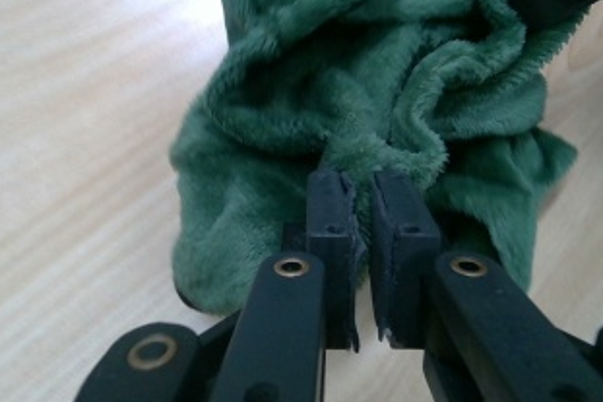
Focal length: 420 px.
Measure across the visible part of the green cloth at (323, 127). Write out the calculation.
Physical size ≈ 12.5 cm
Endpoints: (180, 130), (535, 124)
Size in pixels = sqrt((535 - 180)^2 + (130 - 124)^2) = 355 px
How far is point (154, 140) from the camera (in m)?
0.20
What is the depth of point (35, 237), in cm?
17.7
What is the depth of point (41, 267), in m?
0.17
